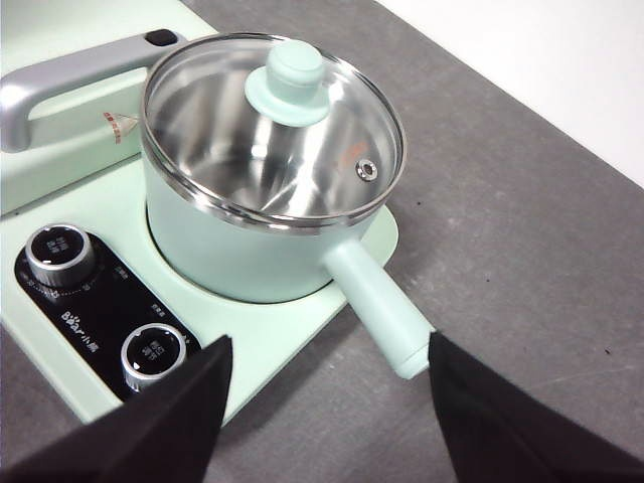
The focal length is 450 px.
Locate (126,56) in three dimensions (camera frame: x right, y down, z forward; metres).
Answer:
(-0.131, -0.118, 0.294)

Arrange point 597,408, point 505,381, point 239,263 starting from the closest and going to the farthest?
point 505,381 < point 239,263 < point 597,408

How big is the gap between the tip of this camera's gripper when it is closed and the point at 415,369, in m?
0.12

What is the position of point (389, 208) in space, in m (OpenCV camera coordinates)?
(0.061, -0.032, 0.460)

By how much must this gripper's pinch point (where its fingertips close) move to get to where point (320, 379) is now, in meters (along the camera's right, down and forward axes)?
(-0.008, 0.074, 0.214)

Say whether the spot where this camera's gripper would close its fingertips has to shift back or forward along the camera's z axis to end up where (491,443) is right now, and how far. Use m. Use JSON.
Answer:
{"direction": "back", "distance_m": 0.039}

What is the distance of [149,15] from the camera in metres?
0.39

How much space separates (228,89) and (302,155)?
2.98 inches

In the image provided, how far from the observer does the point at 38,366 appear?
24.5 centimetres

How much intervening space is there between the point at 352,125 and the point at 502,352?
0.25 metres

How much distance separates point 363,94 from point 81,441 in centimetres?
26.4

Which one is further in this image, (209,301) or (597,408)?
(597,408)

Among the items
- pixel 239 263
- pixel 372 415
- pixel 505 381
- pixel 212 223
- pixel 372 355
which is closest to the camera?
pixel 505 381

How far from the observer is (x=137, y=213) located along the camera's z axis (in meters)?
0.31

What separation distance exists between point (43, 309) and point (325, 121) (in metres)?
0.19

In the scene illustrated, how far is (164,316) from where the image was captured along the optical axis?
0.27m

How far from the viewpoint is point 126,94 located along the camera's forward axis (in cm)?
31.6

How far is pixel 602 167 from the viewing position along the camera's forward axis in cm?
61.1

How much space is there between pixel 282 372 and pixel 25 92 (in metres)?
0.24

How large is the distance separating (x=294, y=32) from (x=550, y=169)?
1.226 ft

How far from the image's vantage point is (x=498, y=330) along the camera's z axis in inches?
16.07

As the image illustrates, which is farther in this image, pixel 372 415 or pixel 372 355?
pixel 372 355

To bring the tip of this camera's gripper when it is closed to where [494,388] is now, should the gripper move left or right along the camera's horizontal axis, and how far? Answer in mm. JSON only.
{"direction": "right", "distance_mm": 31}

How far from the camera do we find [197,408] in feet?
0.31

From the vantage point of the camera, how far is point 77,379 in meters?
0.24

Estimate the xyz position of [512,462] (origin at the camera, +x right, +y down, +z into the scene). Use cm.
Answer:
(3.1, 3.7, 7.7)

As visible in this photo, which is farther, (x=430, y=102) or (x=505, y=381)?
(x=430, y=102)
